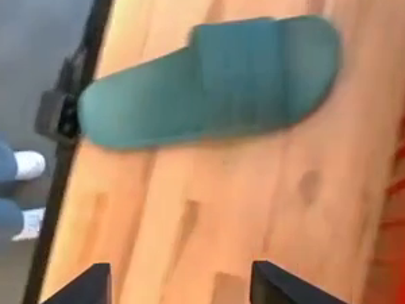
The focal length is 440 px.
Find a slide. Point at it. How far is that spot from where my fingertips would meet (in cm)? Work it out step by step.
Where the fingertips would meet: pixel (185, 281), depth ≈ 10.9 cm
Slide: pixel (211, 75), depth ≈ 38.5 cm
Forward = object depth - fingertip depth = 38.5 - 10.9 = 27.6 cm
Right of the fingertips ≈ 4.9 cm
Down from the fingertips ≈ -13.4 cm
Straight-line distance = √(forward² + right² + down²) = √(27.6² + 4.9² + (-13.4)²) = 31.1 cm
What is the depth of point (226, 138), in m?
0.441
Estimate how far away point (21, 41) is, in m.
1.596
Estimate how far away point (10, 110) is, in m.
1.579
